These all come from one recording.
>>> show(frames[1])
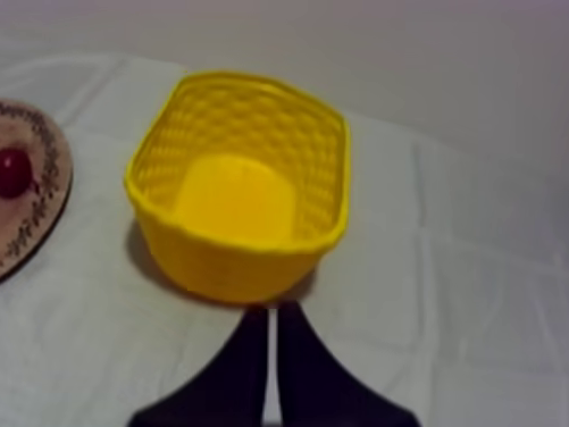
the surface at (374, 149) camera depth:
609 mm
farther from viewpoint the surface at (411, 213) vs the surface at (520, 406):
The surface at (411, 213)
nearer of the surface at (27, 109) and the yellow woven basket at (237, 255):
The yellow woven basket at (237, 255)
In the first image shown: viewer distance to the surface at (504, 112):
631 mm
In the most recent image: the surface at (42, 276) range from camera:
356 mm
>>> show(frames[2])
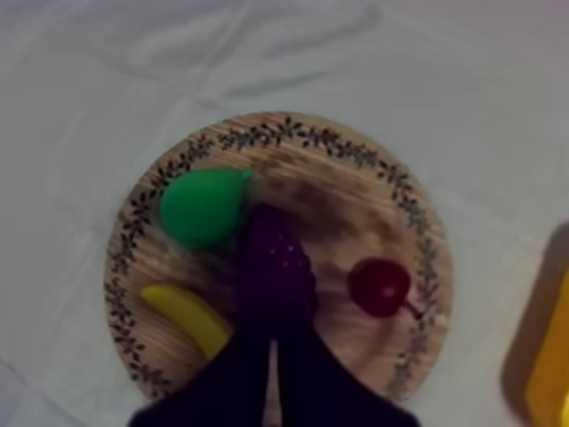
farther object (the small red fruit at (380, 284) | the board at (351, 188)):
The board
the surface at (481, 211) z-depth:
389 mm
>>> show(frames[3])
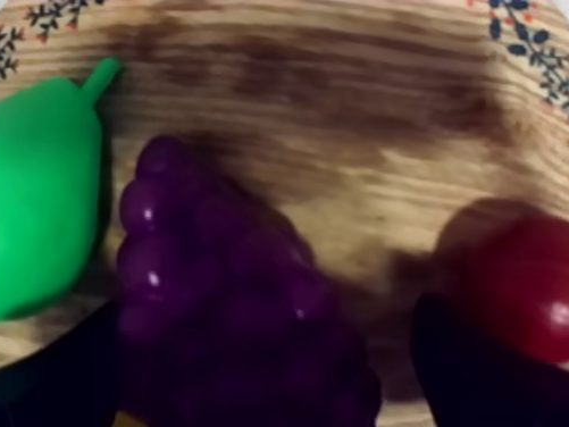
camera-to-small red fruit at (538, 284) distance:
98 mm
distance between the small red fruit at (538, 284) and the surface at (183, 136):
115 mm
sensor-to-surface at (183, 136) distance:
141 mm
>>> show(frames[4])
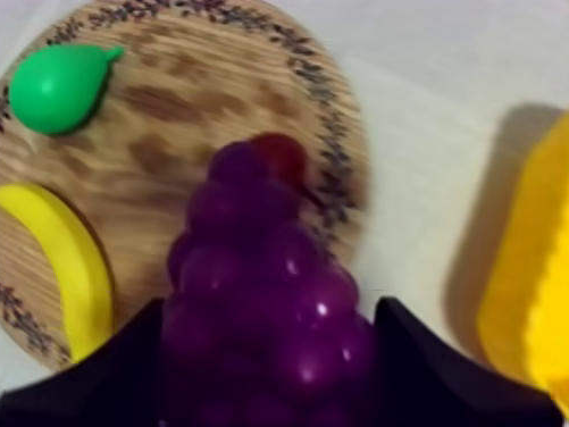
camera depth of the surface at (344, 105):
297 mm
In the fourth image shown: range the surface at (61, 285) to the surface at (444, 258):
256 mm
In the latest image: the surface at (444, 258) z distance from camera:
298 mm
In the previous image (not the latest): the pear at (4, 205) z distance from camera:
93 mm
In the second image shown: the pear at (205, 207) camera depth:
337 mm
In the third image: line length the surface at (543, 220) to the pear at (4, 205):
142 mm
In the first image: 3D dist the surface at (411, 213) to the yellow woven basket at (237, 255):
301 mm
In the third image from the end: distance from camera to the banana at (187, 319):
336 mm
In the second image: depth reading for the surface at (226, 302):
372 mm
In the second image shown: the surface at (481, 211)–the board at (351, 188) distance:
128 mm
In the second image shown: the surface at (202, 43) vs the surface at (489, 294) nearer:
The surface at (489, 294)
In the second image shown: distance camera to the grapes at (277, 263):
331 mm
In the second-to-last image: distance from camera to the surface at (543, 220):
108 mm
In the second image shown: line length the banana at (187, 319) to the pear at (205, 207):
90 mm
